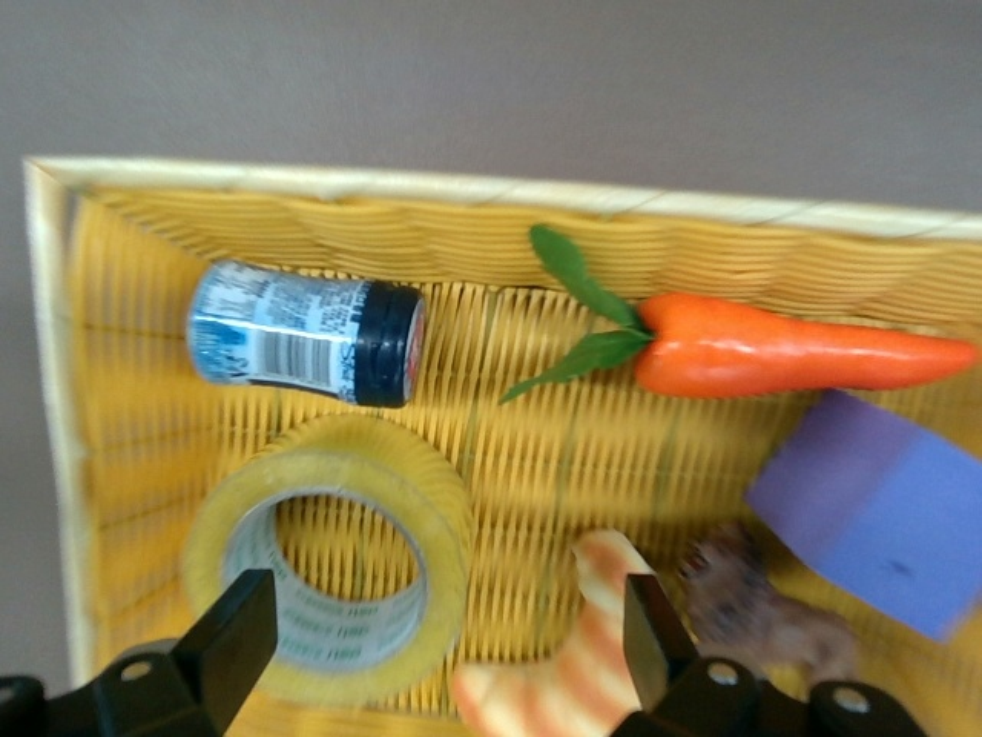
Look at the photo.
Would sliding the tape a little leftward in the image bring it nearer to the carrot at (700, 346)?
no
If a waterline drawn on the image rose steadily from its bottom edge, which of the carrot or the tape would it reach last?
the carrot
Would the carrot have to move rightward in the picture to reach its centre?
no
